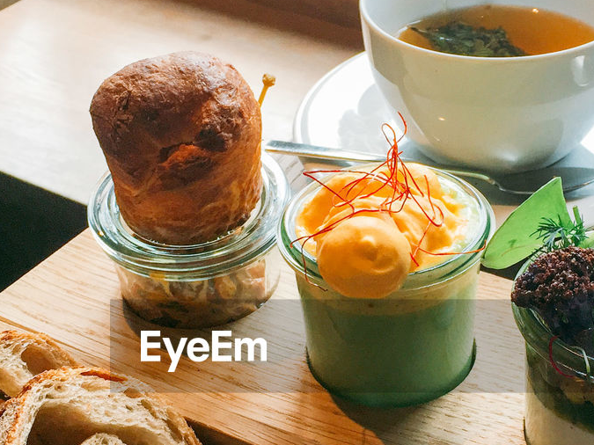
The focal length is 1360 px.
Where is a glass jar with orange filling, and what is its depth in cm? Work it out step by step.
Pixel: (387, 280)
Endpoints: (394, 144), (394, 405)
Size in pixels = 405 - 144 = 261 px
Actual size ≈ 8.3 cm
Distance from the camera = focal length · actual size / size in pixels = 1360 · 8.3 / 261 = 43.2 cm
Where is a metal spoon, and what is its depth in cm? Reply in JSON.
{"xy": [496, 181], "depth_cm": 52.1}
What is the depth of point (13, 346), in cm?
43.9
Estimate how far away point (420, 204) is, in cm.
42.7
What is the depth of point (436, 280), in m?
0.417
